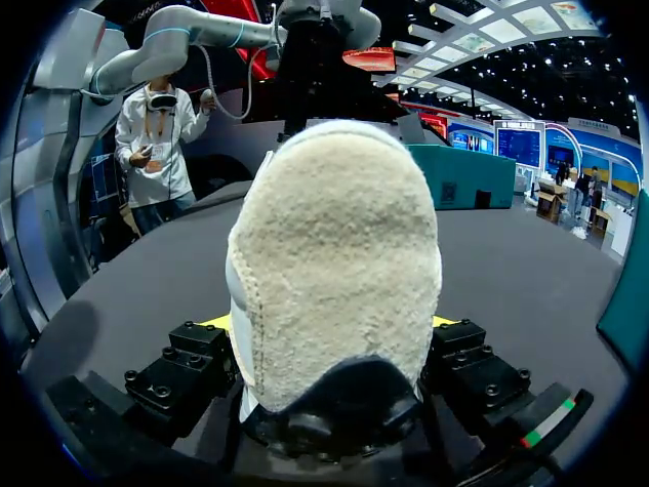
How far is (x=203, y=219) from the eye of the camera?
0.41 m

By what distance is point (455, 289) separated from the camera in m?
0.18

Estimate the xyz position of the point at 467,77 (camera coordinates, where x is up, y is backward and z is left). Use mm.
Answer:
(4657, -3770, -4043)

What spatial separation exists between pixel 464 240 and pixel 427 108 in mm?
6456

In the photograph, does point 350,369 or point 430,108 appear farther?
point 430,108

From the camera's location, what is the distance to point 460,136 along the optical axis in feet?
15.61

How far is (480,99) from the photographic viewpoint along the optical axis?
425.3cm

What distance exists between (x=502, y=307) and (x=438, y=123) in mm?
6636

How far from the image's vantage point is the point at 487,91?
12.601ft

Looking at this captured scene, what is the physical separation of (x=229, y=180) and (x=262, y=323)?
108.52 inches

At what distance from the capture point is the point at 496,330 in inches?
4.71

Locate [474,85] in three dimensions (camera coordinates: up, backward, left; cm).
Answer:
(454.4, -390.7, -436.6)

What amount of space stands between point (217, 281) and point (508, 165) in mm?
665

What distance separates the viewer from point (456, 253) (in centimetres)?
24.0

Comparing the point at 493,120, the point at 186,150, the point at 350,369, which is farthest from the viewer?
the point at 493,120

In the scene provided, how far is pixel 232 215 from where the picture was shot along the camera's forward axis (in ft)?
1.40

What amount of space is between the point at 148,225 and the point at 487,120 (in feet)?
26.48

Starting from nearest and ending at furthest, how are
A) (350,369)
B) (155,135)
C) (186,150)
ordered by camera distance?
(350,369) → (155,135) → (186,150)

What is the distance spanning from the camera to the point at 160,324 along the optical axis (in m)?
0.14

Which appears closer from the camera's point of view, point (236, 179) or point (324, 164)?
point (324, 164)

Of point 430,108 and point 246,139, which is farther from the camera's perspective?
point 430,108

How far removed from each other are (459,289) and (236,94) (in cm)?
286.2

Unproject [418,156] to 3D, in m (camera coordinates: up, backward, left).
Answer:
(0.206, -0.453, -0.224)
